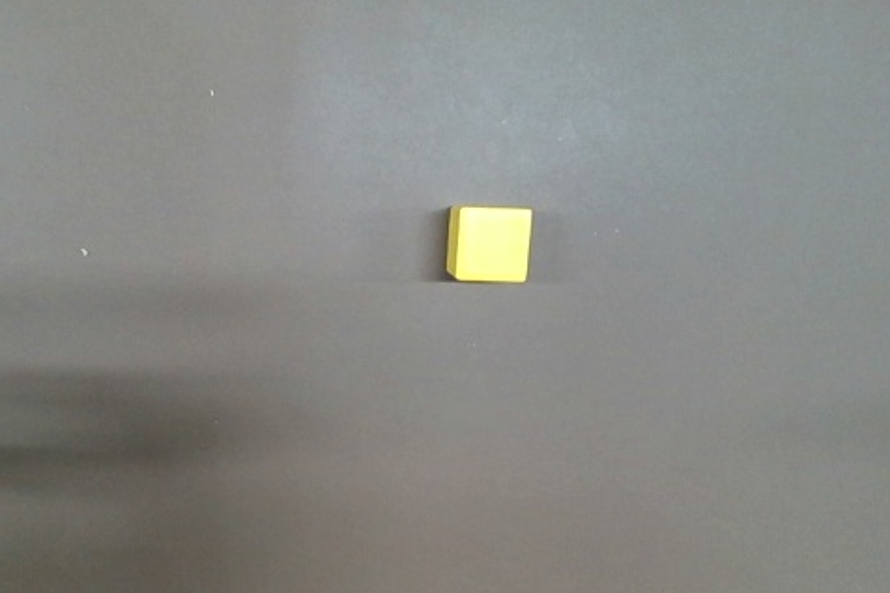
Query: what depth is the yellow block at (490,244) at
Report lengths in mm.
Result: It's about 500 mm away.
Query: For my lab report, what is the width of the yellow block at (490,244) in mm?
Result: About 58 mm, judging by the image.
